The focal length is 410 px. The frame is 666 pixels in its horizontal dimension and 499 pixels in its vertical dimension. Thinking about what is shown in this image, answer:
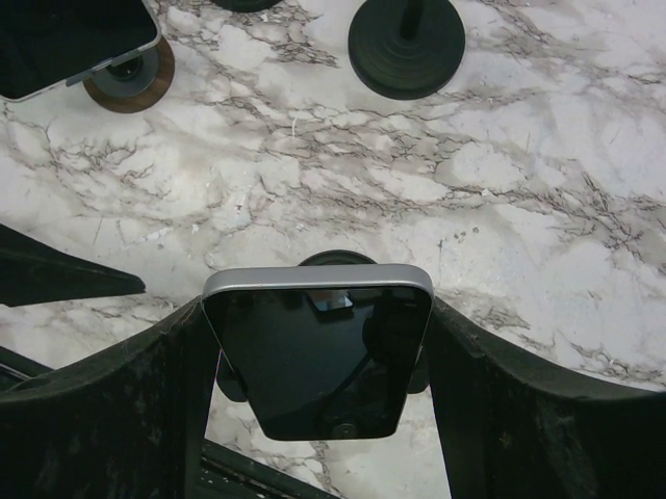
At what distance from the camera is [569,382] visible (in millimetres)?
71

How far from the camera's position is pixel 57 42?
323mm

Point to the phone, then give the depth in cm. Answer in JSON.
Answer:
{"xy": [316, 359], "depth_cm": 14.5}

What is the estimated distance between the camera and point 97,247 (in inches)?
15.48

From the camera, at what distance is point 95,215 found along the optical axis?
15.59 inches

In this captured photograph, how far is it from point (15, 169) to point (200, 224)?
19.9 cm

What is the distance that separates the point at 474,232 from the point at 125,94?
0.364m

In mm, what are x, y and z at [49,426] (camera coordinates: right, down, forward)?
(-42, 26, 59)

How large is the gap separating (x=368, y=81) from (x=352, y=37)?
0.151 feet

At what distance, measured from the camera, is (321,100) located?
1.305 ft

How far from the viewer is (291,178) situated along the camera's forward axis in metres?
0.392

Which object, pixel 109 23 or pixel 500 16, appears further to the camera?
pixel 500 16

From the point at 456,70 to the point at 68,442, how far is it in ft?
1.350

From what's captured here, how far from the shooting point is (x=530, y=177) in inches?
15.11

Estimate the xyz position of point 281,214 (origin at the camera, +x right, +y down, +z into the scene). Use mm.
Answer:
(-52, -36, 389)

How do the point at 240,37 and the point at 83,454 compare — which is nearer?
the point at 83,454

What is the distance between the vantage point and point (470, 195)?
0.384 meters

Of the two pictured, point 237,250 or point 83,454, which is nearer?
point 83,454
